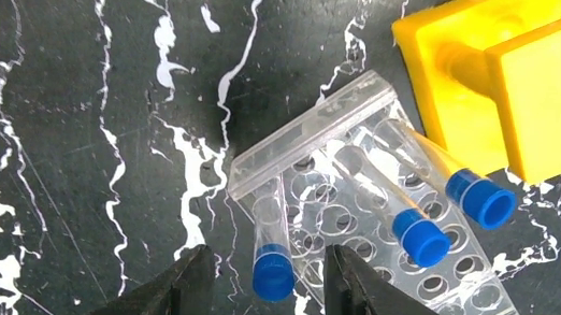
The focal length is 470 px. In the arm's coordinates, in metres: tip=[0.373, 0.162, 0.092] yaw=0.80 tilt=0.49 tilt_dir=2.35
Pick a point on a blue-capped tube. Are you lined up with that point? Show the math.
Blue-capped tube: at (425, 241)
Where the gripper would land: (268, 254)
Error right in the picture ~ 0.048 m
Error up in the picture ~ 0.008 m
Picture right, in the arm's axes = (cos(yaw), sin(yaw)) = (cos(0.80), sin(0.80)) = (0.697, 0.717)
Picture up, in the arm's axes = (-sin(yaw), cos(yaw)) = (-0.717, 0.697)
Move = error right * picture right + error up * picture up = 0.048 * (0.697, 0.717) + 0.008 * (-0.717, 0.697) = (0.028, 0.040) m
Goal = tip + move = (0.373, 0.162) + (0.028, 0.040) = (0.401, 0.202) m
Length of the move = sqrt(0.028**2 + 0.040**2) = 0.049 m
Lined up (within 0.02 m)? 0.049 >= 0.02, so no
